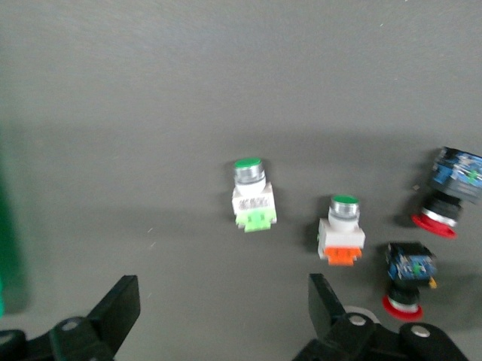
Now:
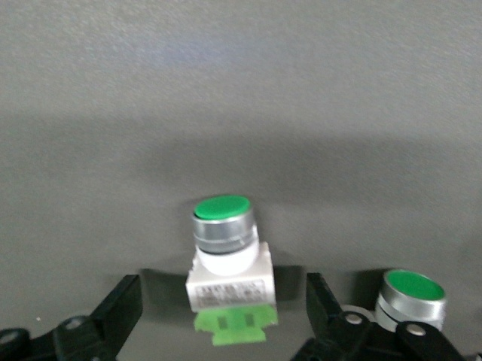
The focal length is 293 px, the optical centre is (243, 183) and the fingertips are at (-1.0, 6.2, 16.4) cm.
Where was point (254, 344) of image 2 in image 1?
[264, 231]
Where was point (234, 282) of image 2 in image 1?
[255, 197]
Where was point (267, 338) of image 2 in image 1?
[271, 226]
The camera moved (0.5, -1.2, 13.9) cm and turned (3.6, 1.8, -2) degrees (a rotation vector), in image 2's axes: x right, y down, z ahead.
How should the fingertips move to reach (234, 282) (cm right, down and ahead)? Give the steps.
Match in image 1: (255, 197)
Lens distortion: small
With the camera's turn undone = (255, 197) rotated by (-3.6, -1.8, 2) degrees = (245, 216)
Parallax in y = 216 - 282 = -66 px
Pixels from centre = 216 - 183 = 33 px
Depth = (focal length * move down - pixels from centre * move ahead) / parallax = (293 * (-1.2) - 33 * 13.9) / (-66) = (-351.6 - 458.7) / (-66) = -810.3 / (-66) = 12.3 cm
Right of the camera = (x - centre x) * depth / focal length = (234 - 243) * 12.3 / 293 = -0.4 cm
Down from the camera = (y - centre y) * depth / focal length = (282 - 183) * 12.3 / 293 = 4.2 cm
Offset = (right, down, depth) - fingertips = (-0.4, 4.2, 12.3) - (-1.0, 6.2, 16.4) = (0.6, -2.0, -4.1) cm
Between the fingers? no
